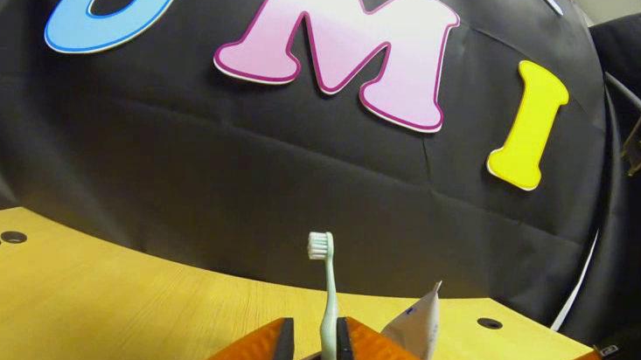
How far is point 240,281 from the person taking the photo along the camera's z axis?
1.358 ft

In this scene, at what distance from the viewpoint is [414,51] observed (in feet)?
1.268

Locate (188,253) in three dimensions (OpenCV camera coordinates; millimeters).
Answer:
(-218, 135, 410)

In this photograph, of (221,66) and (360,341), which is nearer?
(360,341)

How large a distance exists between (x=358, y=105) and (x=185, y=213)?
316 millimetres

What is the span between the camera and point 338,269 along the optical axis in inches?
17.74

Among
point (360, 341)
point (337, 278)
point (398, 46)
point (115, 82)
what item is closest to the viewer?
point (360, 341)

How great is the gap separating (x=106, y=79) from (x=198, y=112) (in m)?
0.175

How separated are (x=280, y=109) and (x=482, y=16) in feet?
1.540

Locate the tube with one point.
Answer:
(418, 325)

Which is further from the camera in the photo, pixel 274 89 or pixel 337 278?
pixel 337 278

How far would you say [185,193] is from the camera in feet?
1.252

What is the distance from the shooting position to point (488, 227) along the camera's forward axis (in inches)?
18.53

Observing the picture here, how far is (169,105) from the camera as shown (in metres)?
0.340

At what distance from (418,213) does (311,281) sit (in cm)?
22.1

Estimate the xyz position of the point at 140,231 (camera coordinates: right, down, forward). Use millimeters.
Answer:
(-302, 94, 391)

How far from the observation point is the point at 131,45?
29.8cm

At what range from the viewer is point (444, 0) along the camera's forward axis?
386 mm
